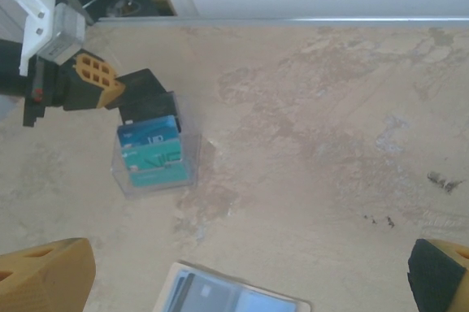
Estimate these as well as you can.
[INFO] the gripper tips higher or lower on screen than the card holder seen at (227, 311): Higher.
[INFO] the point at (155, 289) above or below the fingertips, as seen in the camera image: Below.
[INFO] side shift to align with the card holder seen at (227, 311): Left by 0.025 m.
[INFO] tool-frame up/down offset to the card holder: Down by 0.229 m.
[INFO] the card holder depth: 0.322 m.
